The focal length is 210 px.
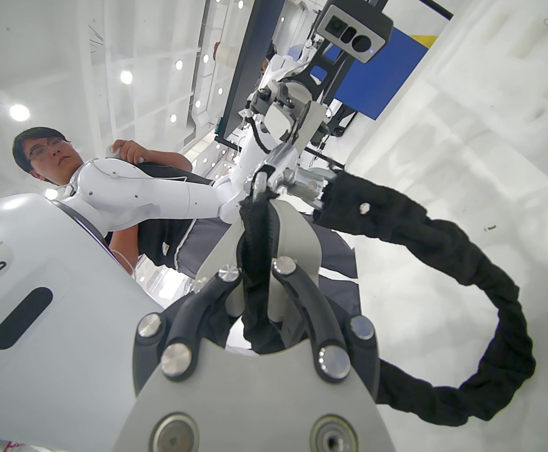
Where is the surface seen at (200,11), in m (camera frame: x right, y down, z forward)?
(-1.603, -4.661, 4.041)

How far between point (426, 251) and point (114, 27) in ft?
15.938

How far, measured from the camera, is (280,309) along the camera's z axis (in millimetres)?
88

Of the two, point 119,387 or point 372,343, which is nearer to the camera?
point 372,343

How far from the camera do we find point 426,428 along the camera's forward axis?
197 mm

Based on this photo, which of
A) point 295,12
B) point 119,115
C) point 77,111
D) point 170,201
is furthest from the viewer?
point 295,12

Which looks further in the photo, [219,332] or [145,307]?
[145,307]

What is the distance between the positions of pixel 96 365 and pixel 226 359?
0.286 metres

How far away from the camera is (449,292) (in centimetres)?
23.7

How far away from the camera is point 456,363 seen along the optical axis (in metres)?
0.200

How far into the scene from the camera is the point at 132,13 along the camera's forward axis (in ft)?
9.503

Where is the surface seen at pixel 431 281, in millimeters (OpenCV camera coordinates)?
(196, 69, 265)

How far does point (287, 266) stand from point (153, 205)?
42.5 cm

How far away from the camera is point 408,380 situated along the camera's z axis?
0.471ft

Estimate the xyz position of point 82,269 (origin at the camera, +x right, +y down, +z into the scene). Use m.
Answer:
(-0.247, 0.056, 0.253)

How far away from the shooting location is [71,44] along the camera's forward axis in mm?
2435

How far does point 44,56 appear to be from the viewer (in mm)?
2229

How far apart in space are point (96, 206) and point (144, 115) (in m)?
4.972

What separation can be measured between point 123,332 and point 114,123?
4.740 m

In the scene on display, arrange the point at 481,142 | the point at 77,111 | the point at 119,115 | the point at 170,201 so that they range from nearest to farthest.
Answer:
the point at 481,142 < the point at 170,201 < the point at 77,111 < the point at 119,115

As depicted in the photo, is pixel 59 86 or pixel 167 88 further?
pixel 167 88

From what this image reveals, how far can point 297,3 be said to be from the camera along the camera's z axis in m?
4.217

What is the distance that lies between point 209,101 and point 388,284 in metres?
6.367
